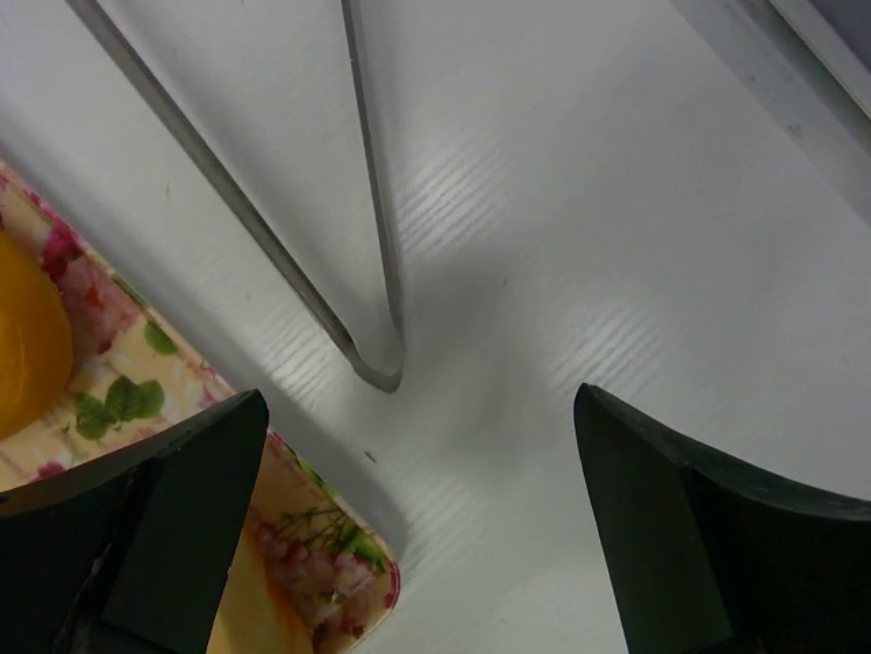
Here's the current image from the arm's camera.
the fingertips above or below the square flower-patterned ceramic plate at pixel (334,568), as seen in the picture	above
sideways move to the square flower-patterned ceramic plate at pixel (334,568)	left by 36 millimeters
